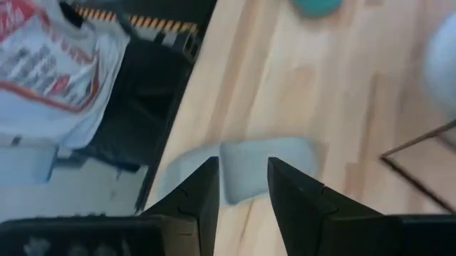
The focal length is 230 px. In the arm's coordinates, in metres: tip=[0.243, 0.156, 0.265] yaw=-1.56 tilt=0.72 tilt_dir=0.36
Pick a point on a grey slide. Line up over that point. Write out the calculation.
Grey slide: pixel (243, 156)
Where the gripper would land: (284, 189)
Error right in the image ≈ -0.057 m
Error up in the image ≈ 0.051 m
Image right, in the arm's axes = (cos(yaw), sin(yaw)) = (cos(-1.56), sin(-1.56)) = (0.011, -1.000)
Image up, in the arm's axes = (-sin(yaw), cos(yaw)) = (1.000, 0.011)
Move = error right × image right + error up × image up = -0.057 × (0.011, -1.000) + 0.051 × (1.000, 0.011) = (0.050, 0.058) m
Target = tip + move = (0.243, 0.156) + (0.050, 0.058) = (0.293, 0.214) m
Distance to move = √(0.050² + 0.058²) = 0.077 m
Lined up to begin with (within 0.02 m)? 0.077 ≥ 0.02, so no
